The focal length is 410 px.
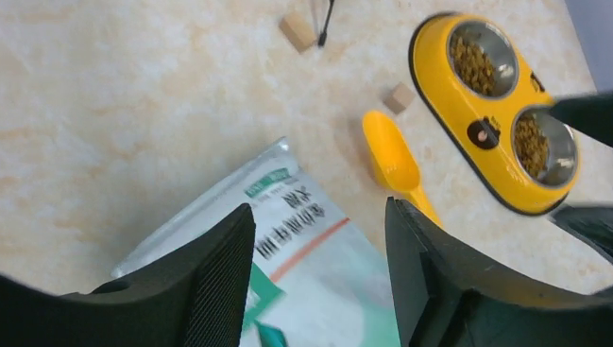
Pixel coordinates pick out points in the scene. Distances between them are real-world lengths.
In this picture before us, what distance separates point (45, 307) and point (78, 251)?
47.2 cm

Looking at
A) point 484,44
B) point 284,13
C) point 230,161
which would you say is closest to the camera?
point 230,161

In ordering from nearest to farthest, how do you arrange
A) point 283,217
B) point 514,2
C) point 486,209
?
point 283,217
point 486,209
point 514,2

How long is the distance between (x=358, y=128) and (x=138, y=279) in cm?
52.2

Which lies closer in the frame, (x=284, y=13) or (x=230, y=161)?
(x=230, y=161)

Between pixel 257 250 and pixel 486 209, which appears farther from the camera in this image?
pixel 486 209

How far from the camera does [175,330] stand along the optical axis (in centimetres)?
6.6

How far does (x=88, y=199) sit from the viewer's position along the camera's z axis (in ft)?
1.528

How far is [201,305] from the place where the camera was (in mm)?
79

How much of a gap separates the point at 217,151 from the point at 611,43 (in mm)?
811

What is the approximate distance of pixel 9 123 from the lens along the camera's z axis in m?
0.457

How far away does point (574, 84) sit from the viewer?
747 mm

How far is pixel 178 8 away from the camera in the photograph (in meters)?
0.541

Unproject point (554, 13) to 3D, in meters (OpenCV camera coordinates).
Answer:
(0.494, -0.317, 0.772)

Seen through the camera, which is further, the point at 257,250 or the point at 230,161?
the point at 230,161

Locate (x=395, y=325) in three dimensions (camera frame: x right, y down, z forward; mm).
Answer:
(91, 156, 420)

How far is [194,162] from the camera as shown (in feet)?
1.667

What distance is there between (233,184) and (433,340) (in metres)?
0.357

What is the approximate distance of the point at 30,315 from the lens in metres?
0.040

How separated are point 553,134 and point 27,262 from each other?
2.488ft

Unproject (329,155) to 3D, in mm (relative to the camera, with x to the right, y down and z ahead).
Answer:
(32, -25, 564)

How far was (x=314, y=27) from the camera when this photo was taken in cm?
59.7

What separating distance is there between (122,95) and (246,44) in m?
0.175
